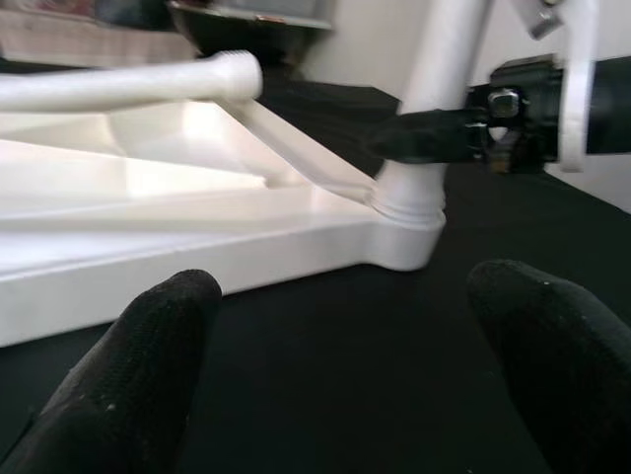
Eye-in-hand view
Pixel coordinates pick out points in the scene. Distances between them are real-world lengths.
What distance separates the spot at x=538, y=275 from the spot at x=129, y=20? Roughly is fine.
118 cm
In this picture, how far from the camera is the spot at x=519, y=297? Roughly is fine.
8 cm
does the spot at x=538, y=275 sit further than 10 cm away from the lens
nope
camera-to-spot at x=81, y=137 minus camera-to-spot at x=72, y=311? Roughly is fine.
15 cm
